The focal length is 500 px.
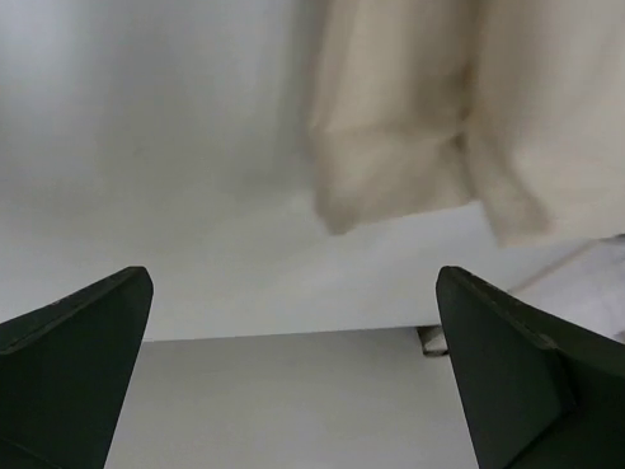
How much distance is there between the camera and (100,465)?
0.119 m

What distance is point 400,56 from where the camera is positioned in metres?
0.146

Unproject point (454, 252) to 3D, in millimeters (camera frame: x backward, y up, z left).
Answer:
(-281, -10, -80)

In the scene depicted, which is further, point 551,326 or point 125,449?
point 125,449

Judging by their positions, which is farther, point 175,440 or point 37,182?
point 175,440

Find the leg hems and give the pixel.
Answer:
(520, 78)

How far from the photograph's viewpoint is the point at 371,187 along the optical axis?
0.197 meters

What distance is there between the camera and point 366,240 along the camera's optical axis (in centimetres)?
24.6

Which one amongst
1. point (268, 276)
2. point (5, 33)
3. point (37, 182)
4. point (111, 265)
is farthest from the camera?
point (268, 276)

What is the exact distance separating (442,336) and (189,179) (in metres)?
0.318

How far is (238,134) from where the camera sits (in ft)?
0.531

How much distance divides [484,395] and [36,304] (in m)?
0.211

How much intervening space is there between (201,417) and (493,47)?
0.303m

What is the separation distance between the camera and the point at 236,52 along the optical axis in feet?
0.440

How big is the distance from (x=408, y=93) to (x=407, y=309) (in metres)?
0.218

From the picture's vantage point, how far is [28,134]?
0.144 m

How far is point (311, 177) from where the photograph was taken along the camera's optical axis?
191mm

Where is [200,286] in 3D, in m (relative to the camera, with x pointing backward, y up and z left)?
(-0.254, -0.027, 0.058)
